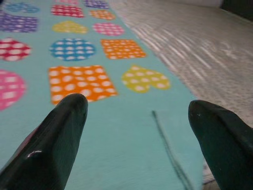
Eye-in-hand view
The distance from the camera to the blanket seen at <119, 131> is 28.4 cm.
Seen from the camera, the spot at <183, 88> lies at a depth of 42.5 cm.
Measured from the camera, the spot at <50, 65> is 40.4 cm away.
Seen from the camera, the spot at <129, 43> lies further off than the spot at <82, 109> by about 49.9 cm.
The distance from the camera to the spot at <159, 48> comes out to 60.9 cm.
